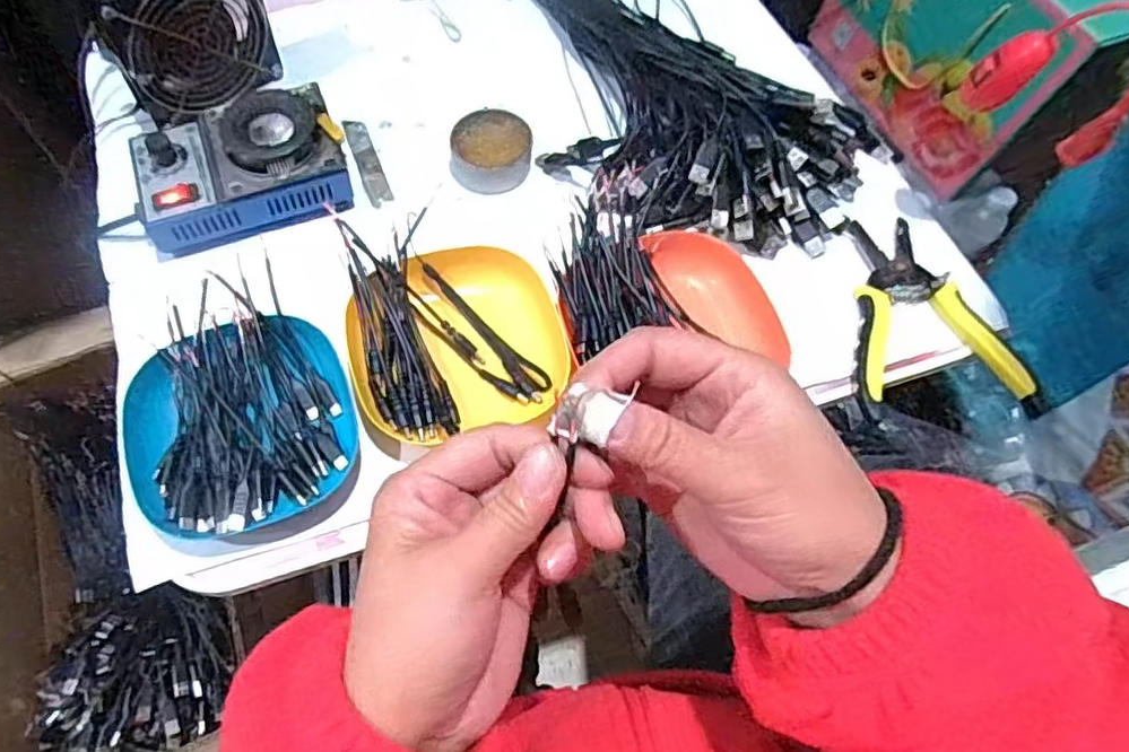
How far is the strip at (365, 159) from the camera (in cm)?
56.0
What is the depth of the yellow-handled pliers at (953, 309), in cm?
47.9
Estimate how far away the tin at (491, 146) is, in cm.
54.5
